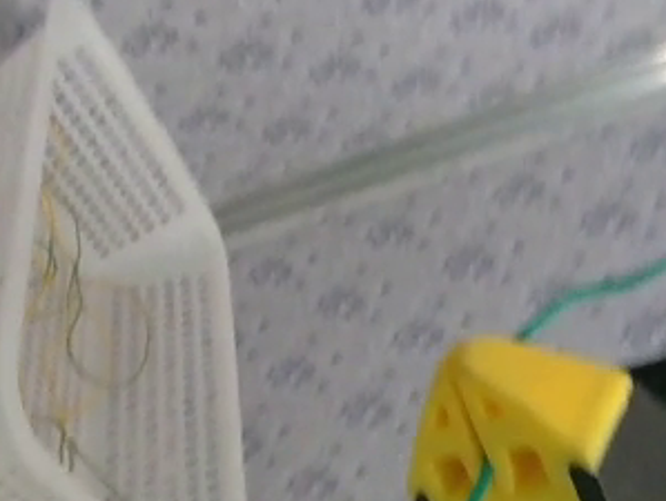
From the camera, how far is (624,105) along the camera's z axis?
2.949 ft

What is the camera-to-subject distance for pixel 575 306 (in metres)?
0.822

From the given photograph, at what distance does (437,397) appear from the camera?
21.1 centimetres

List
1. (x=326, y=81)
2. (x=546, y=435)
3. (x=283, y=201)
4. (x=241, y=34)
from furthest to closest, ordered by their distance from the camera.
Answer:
(x=283, y=201) → (x=326, y=81) → (x=241, y=34) → (x=546, y=435)

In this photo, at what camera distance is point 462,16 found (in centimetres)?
79.9

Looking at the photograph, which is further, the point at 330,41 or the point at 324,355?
the point at 324,355

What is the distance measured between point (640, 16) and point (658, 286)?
24.5cm

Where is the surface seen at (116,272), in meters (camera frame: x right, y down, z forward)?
(-0.174, 0.018, 0.693)

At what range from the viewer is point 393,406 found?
0.823 meters

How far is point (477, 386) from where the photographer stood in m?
0.204

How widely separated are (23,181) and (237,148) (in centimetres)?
48.6

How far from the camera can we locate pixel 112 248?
68.6cm

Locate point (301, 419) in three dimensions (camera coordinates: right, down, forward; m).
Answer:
(-0.031, 0.164, 0.840)

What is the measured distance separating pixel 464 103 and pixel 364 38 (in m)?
0.153

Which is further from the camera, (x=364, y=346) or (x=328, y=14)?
(x=364, y=346)

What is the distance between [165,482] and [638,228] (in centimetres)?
50.6

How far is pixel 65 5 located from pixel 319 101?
0.343m

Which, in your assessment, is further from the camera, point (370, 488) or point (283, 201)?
point (283, 201)

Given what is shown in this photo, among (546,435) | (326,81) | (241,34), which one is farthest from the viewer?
(326,81)

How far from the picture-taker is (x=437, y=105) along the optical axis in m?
0.893

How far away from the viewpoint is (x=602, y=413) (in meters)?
0.201

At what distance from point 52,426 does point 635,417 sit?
1.393 ft

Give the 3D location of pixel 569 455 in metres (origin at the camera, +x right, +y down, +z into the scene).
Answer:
(0.050, 0.044, 0.191)
